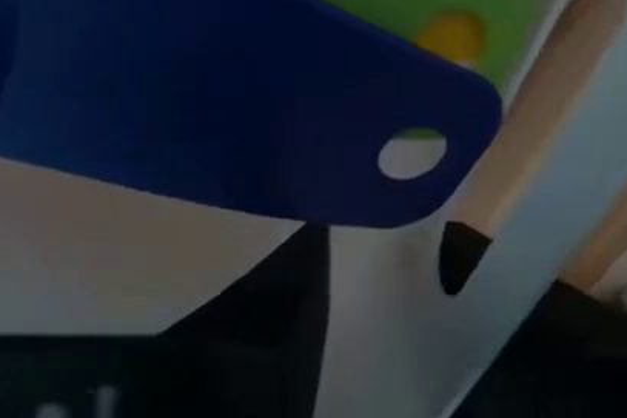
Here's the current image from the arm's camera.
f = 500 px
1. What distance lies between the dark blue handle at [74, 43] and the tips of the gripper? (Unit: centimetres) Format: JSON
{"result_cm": 7.4}
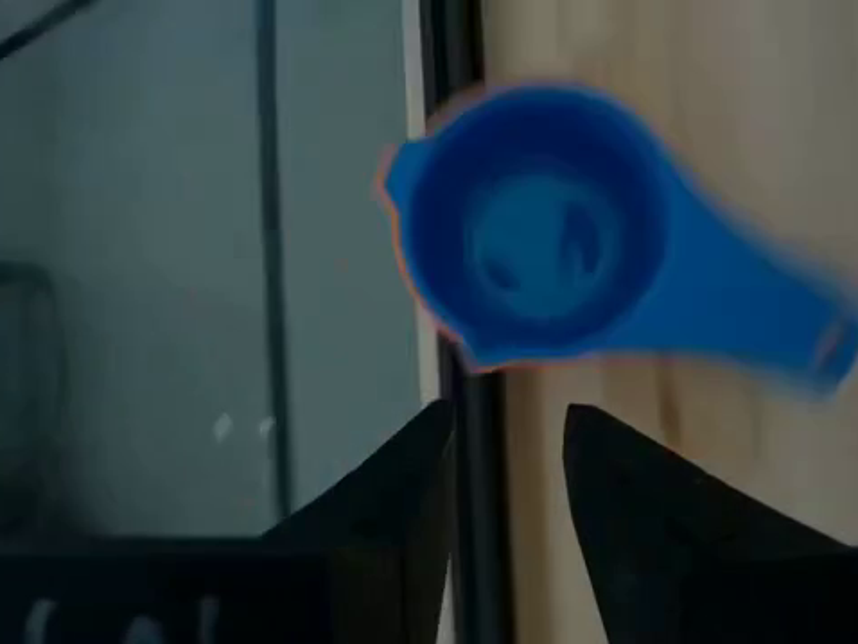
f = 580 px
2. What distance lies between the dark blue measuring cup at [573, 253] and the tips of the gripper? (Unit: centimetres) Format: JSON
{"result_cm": 8.8}
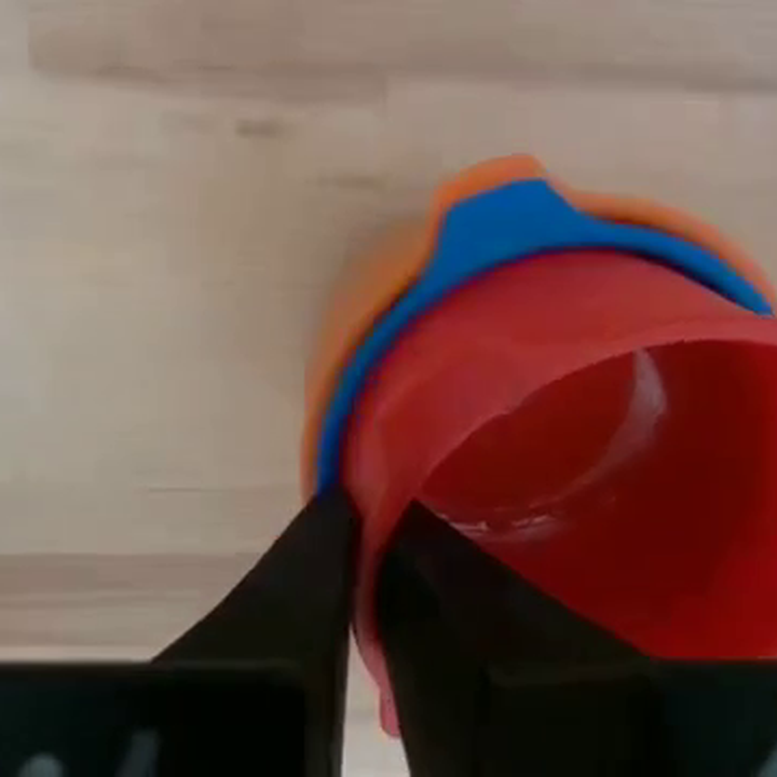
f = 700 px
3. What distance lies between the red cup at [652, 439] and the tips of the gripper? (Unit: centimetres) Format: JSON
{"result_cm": 6.6}
